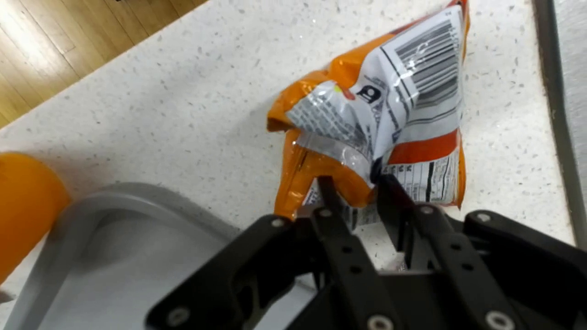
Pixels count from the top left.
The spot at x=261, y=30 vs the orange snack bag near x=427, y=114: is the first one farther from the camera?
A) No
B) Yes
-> B) Yes
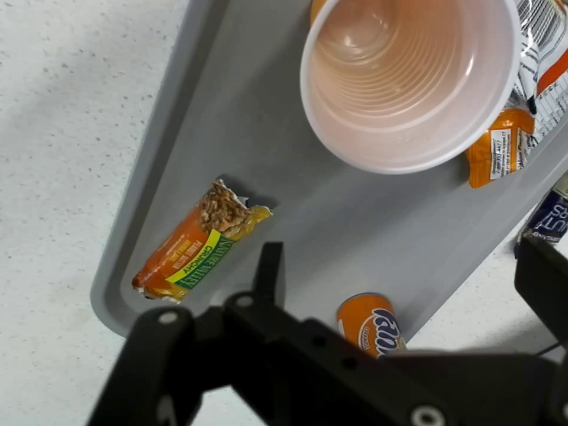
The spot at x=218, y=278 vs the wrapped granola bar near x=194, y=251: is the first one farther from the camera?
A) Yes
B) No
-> A) Yes
